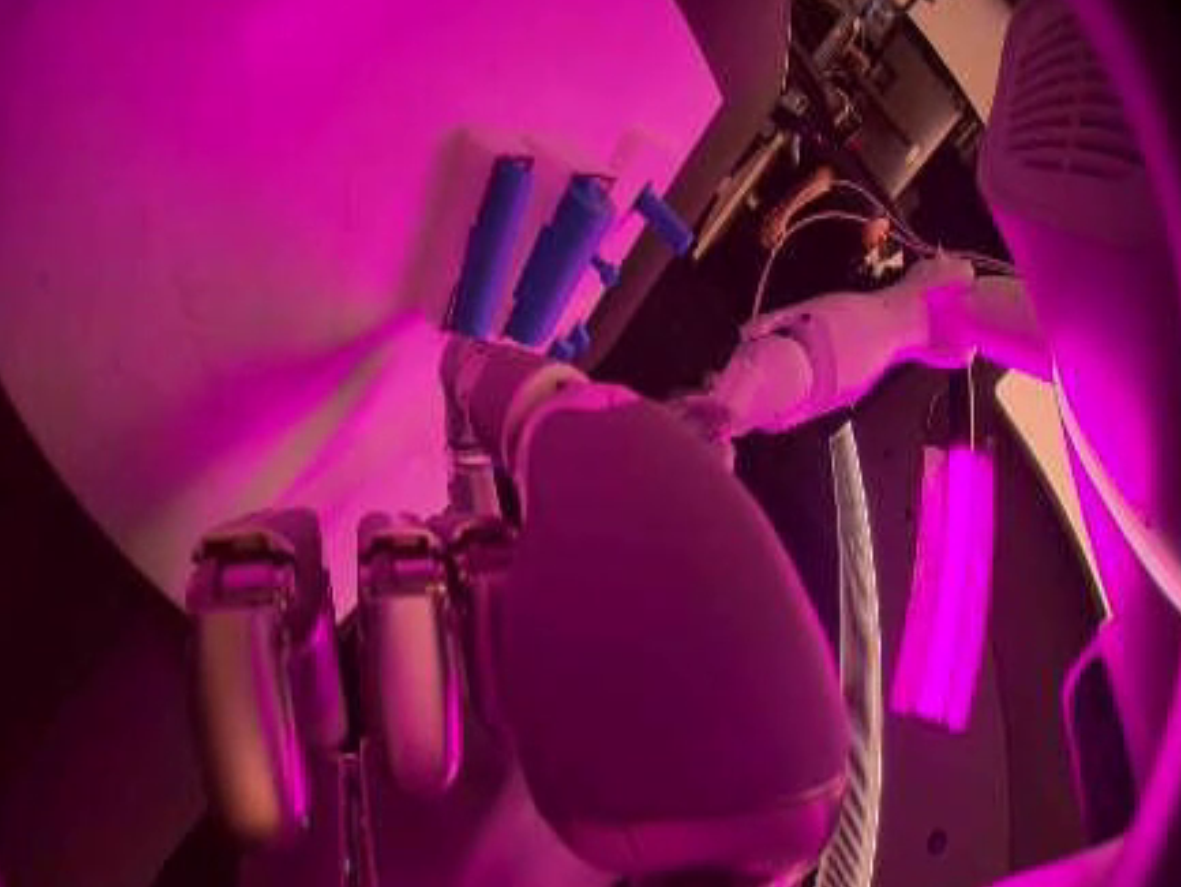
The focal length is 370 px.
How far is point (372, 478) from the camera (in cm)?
18.2
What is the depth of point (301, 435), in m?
0.108
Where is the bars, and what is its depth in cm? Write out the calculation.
Pixel: (560, 260)
Edge pixels: (534, 249), (584, 272)
Apparent size = sqrt((584 - 534)^2 + (272 - 249)^2) = 55 px
Physical size ≈ 2.1 cm
Depth = focal length * physical size / apparent size = 370 * 2.1 / 55 = 14.1 cm
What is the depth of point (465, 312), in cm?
11.7
